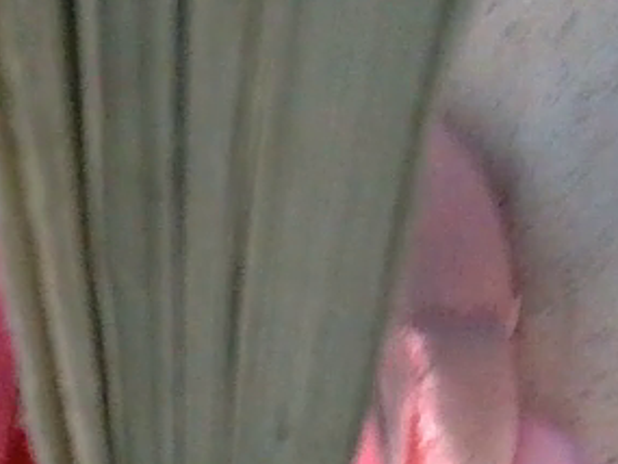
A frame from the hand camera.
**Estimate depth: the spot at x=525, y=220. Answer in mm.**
341 millimetres.

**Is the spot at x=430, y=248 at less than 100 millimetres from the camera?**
No.

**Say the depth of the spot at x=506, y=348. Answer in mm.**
306 millimetres.

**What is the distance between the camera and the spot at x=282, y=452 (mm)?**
53 millimetres.

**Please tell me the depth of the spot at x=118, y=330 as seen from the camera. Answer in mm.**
50 millimetres.

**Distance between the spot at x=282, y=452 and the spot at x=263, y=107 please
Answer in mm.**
21 millimetres.

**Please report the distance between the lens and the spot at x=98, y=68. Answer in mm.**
47 millimetres.

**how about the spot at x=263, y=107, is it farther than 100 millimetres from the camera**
No.

